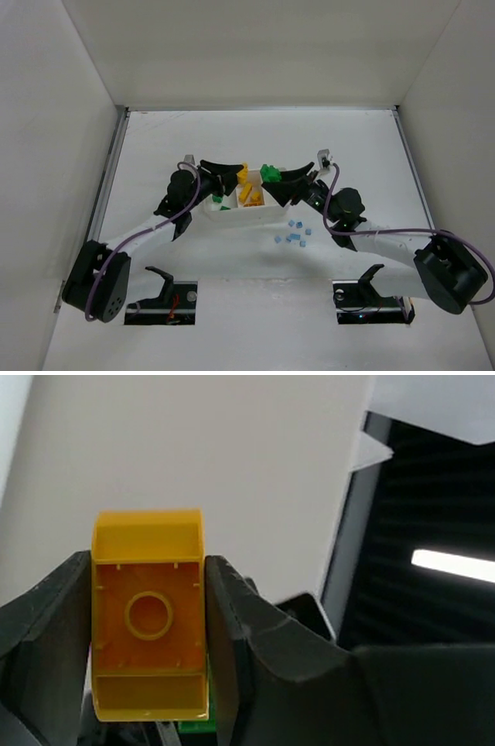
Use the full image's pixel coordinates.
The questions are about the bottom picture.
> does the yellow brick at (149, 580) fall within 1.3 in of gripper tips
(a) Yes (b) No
a
